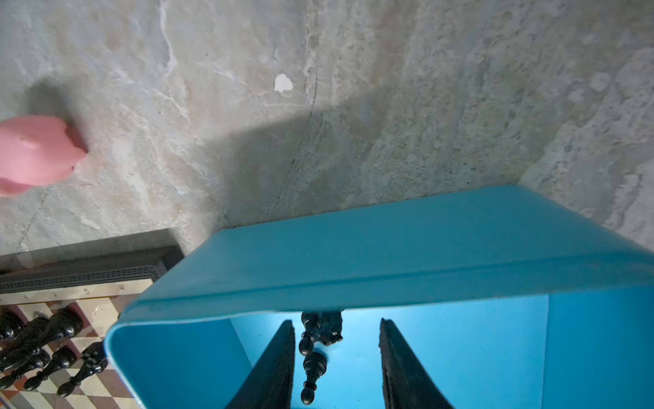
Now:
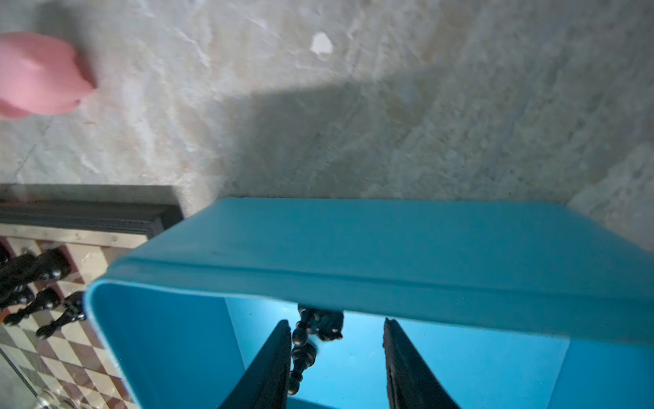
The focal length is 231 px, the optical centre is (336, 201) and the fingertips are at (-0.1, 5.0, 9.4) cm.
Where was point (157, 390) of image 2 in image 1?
out of view
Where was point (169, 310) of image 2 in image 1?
[181, 342]
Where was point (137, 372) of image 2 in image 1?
[158, 405]
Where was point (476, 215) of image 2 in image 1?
[439, 208]
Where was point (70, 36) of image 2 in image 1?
[59, 111]
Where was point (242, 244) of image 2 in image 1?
[242, 269]
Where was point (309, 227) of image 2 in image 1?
[295, 244]
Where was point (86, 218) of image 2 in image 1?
[92, 273]
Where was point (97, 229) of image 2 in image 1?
[104, 282]
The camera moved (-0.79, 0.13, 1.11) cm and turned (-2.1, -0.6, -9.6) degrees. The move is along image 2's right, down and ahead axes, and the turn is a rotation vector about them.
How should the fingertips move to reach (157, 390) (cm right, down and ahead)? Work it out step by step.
In image 1: out of view, so can't triangulate
Depth ~ 10.6 cm
Right of the camera ~ -8.3 cm
Down from the camera ~ 8.2 cm
From the fingertips = (right, down, depth) - fingertips = (-8.3, 8.2, 10.6) - (-0.1, 5.0, 9.4) = (-8.2, 3.2, 1.2) cm
Between the fingers? no
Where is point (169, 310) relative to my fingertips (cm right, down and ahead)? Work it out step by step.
In image 1: (181, 342)
Lens distortion: small
With the camera's turn undone = (181, 342) rotated by (2.1, 0.6, 9.6) degrees = (167, 303)
Shift in y = 303 - 310 = -7 px, too small to triangulate
Depth ~ 11.1 cm
Right of the camera ~ -8.1 cm
Down from the camera ~ 4.9 cm
From the fingertips = (right, down, depth) - fingertips = (-8.1, 4.9, 11.1) - (-0.1, 5.0, 9.4) = (-8.0, -0.1, 1.7) cm
Between the fingers? no
